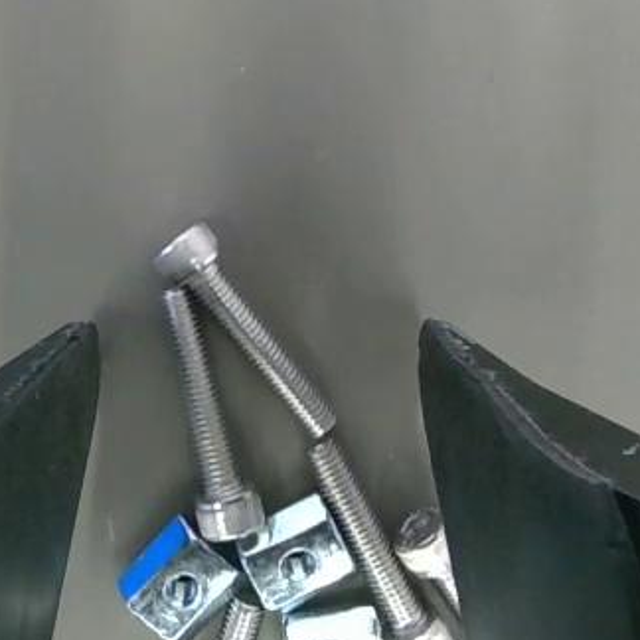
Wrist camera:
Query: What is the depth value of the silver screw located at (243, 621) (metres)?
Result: Approximately 0.153 metres
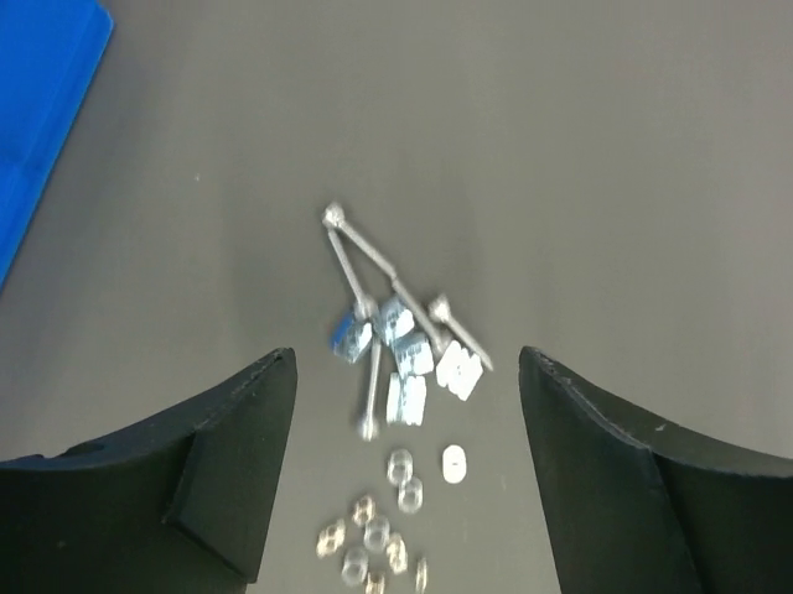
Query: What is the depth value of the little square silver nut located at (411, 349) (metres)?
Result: Approximately 0.257 metres
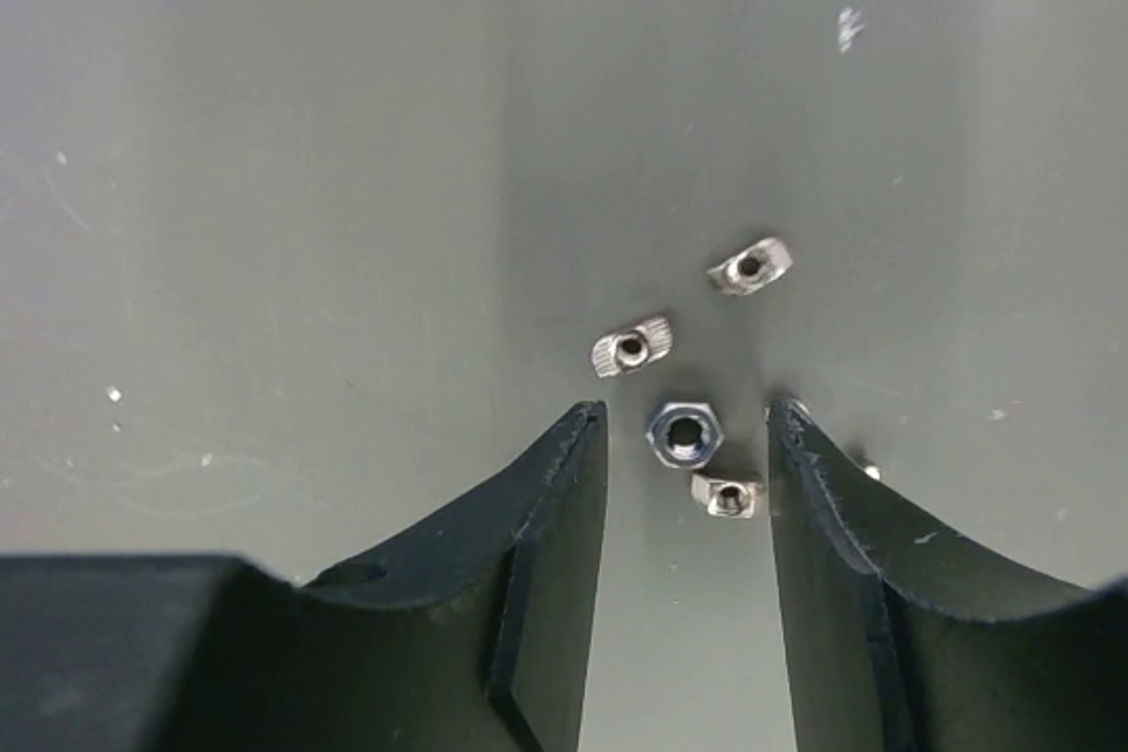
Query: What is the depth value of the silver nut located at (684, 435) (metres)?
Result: Approximately 0.161 metres
